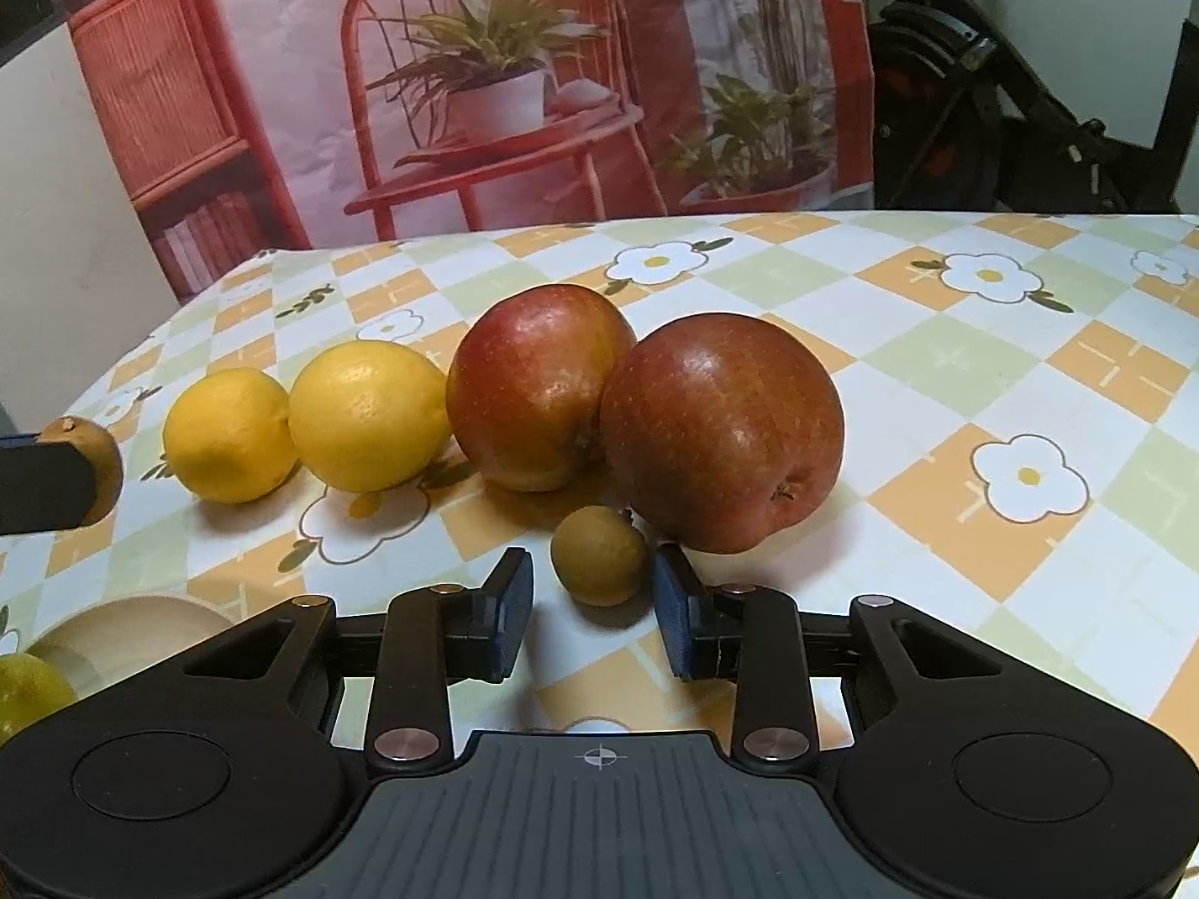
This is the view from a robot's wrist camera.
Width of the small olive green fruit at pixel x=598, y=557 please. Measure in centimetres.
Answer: 2.4 cm
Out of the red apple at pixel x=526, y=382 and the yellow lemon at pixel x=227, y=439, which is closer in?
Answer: the red apple
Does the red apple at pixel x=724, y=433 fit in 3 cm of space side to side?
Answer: no
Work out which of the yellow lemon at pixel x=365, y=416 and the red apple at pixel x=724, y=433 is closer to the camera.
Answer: the red apple
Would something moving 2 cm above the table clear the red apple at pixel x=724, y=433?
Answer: no
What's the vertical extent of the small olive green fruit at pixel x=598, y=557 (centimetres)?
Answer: 2.3 cm
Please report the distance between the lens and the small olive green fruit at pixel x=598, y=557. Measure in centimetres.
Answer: 15.7 cm
